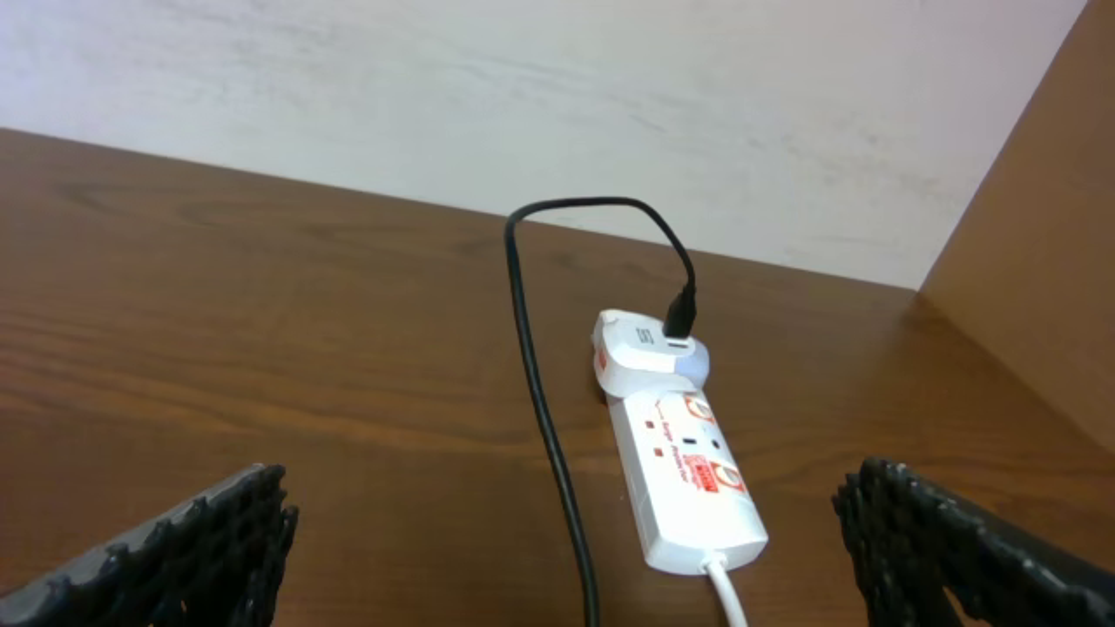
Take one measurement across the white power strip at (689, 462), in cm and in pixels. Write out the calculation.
Actual size ≈ 6.4 cm
Edges: (628, 480), (729, 452)
Size in the image = √((729 − 628)² + (480 − 452)²) = 105 px
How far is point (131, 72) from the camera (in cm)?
52.1
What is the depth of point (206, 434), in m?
0.297
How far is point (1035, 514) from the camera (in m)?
0.376
